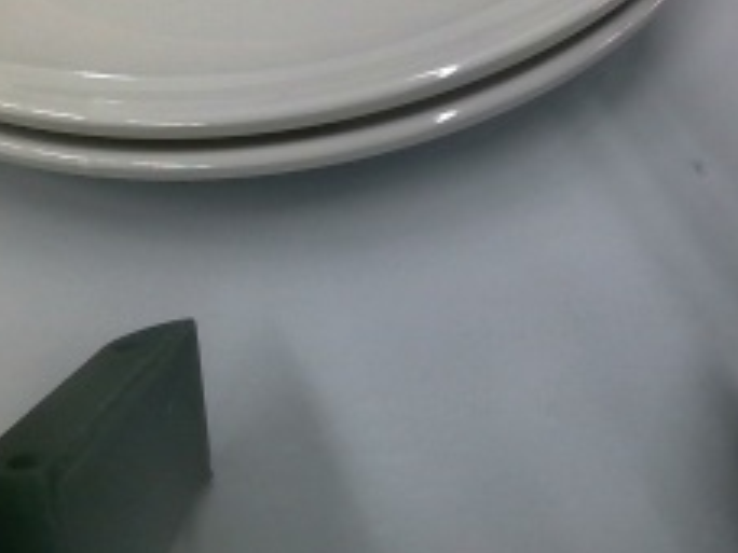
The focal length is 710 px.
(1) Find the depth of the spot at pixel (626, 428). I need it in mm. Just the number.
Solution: 101
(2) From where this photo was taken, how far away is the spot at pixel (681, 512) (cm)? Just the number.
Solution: 9.4
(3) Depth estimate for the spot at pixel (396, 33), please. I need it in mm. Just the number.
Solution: 141
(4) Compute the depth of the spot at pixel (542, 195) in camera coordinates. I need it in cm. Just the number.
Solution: 12.4
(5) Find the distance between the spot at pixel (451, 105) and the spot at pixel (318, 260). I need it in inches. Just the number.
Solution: 1.4
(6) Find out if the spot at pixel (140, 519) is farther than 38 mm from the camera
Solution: Yes
